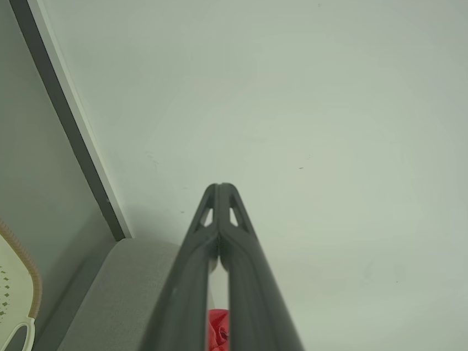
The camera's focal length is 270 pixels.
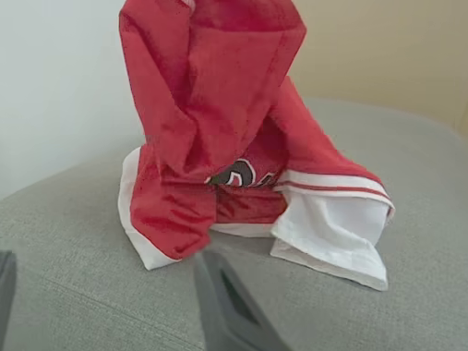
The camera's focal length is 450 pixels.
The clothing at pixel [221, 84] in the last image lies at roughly thirty-two centimetres from the camera.
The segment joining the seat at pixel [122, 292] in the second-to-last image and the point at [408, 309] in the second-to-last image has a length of ninety-three centimetres.
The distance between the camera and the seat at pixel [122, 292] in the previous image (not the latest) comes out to fifty-nine centimetres.
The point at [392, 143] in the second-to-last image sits sixty-four centimetres from the camera.
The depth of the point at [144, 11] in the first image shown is fifty centimetres.
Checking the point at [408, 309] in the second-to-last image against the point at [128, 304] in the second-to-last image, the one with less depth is the point at [128, 304] in the second-to-last image.
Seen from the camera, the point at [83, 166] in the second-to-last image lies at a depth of sixty-eight centimetres.
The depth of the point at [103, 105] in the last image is eighty-four centimetres.
